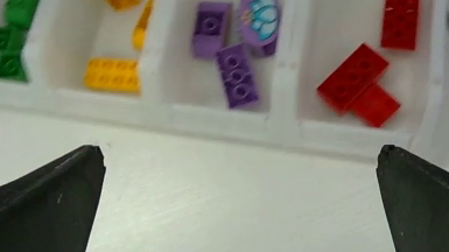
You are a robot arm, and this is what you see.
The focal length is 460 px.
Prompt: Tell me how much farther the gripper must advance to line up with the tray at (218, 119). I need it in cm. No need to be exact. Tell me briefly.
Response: The gripper's remaining advance to be level with the tray at (218, 119) is 17 centimeters.

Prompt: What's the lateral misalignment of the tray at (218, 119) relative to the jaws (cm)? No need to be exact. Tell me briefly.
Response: The lateral offset of the tray at (218, 119) from the gripper fingertips is 2 centimeters left.

